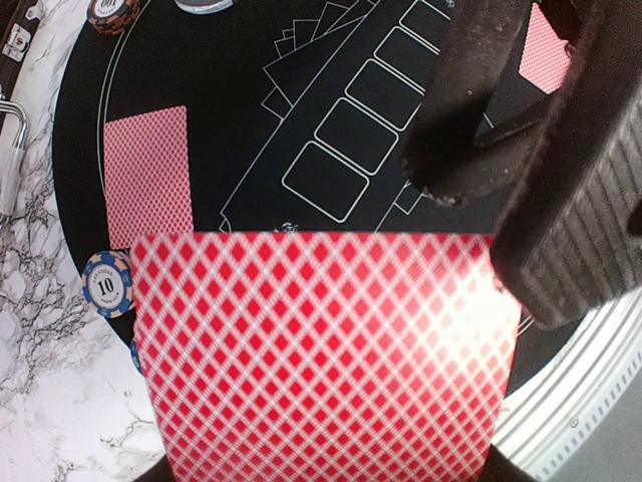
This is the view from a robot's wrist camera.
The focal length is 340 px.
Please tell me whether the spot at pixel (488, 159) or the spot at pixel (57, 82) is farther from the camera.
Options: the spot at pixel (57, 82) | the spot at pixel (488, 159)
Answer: the spot at pixel (57, 82)
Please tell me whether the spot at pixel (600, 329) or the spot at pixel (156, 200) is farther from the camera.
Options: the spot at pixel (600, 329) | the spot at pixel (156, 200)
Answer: the spot at pixel (600, 329)
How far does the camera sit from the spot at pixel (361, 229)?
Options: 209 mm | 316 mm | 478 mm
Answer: 209 mm
